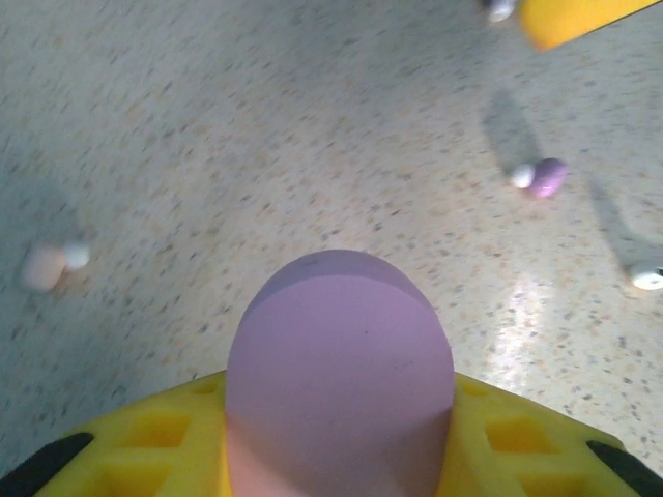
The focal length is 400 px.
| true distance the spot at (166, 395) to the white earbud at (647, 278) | 0.22 m. |
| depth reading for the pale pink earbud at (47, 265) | 0.17 m. |
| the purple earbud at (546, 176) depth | 0.20 m. |
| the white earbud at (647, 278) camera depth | 0.20 m. |
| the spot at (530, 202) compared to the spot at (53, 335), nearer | The spot at (53, 335). |
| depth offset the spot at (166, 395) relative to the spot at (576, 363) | -0.11 m. |
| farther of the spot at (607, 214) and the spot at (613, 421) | The spot at (607, 214). |
